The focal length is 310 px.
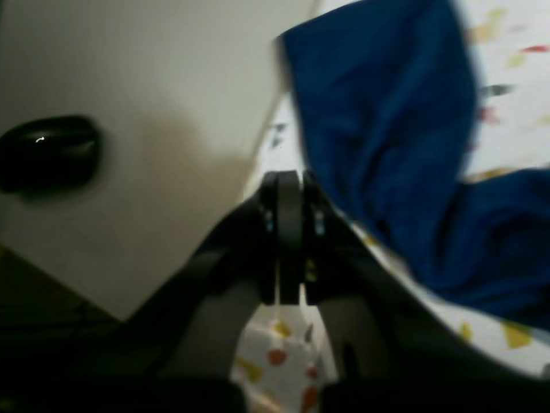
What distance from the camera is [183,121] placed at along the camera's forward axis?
0.24 m

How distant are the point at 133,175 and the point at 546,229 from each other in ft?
0.86

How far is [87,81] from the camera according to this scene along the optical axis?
0.31 metres

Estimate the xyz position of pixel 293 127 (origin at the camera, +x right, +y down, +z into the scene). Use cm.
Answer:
(1.2, -4.9, 19.3)

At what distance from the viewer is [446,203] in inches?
6.00

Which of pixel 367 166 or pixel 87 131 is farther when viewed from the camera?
pixel 87 131

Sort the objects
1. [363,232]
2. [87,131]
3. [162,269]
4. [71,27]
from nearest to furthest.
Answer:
[363,232] → [162,269] → [87,131] → [71,27]

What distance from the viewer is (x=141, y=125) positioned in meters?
0.26

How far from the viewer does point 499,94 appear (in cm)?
16.0

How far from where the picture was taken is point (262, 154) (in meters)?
0.19

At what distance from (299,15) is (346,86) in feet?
0.26

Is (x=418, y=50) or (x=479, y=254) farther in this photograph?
(x=418, y=50)

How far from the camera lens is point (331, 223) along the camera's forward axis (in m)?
0.09

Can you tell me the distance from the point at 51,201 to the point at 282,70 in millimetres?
232

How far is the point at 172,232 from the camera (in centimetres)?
22.3

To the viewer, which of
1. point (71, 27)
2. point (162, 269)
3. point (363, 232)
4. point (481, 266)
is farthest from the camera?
point (71, 27)

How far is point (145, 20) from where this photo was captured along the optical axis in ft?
0.97

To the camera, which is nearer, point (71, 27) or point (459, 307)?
point (459, 307)

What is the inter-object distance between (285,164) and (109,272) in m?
0.16

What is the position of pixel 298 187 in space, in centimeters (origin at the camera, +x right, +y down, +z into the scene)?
(0.8, -0.6, 10.5)

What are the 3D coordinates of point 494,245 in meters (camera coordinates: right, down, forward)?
(0.101, 0.018, 0.139)

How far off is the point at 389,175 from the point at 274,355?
0.373 ft

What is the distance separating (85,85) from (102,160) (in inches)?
3.70
